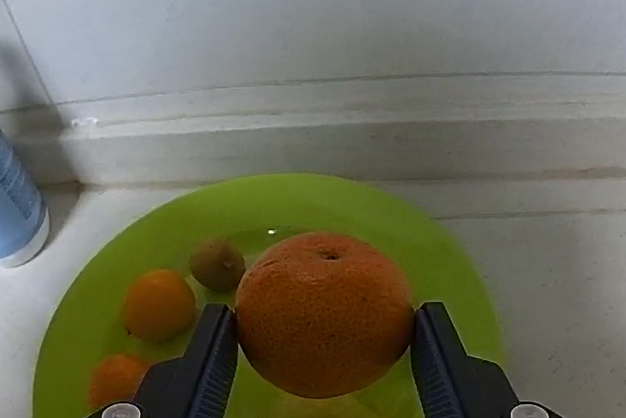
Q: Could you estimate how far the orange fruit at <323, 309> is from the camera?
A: Roughly 4.2 inches
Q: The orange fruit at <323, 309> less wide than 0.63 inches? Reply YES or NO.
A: NO
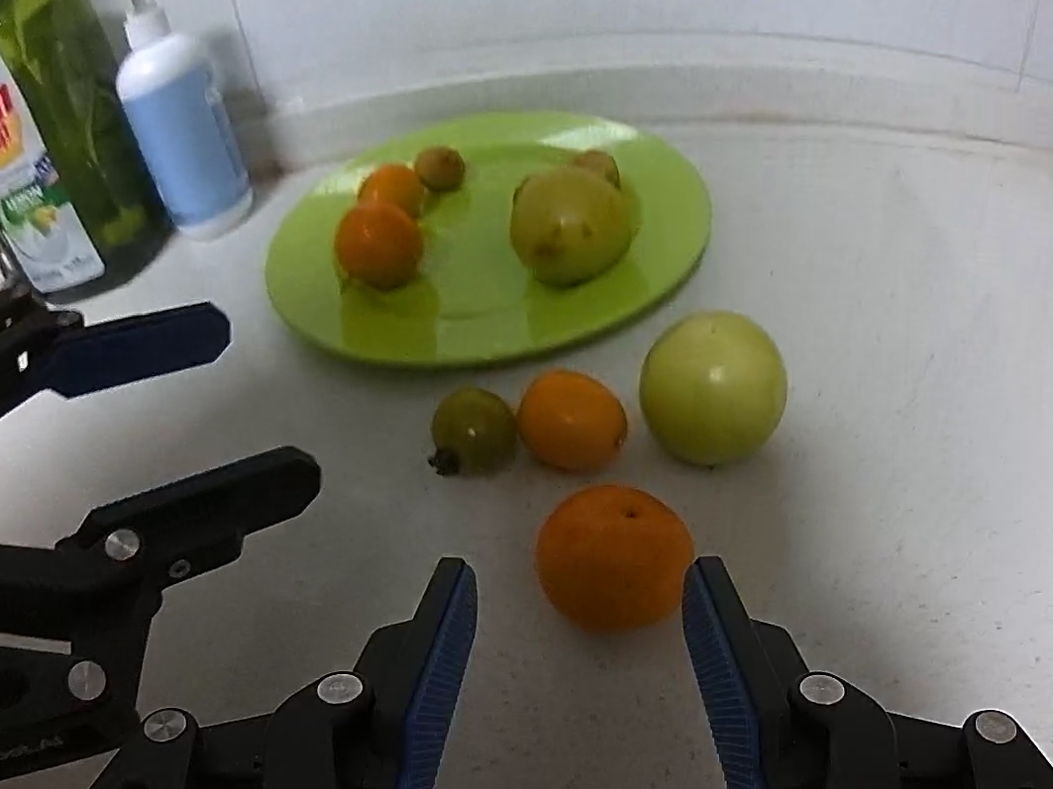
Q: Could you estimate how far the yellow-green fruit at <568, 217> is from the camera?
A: Roughly 9.1 inches
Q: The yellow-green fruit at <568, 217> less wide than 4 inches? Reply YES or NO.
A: YES
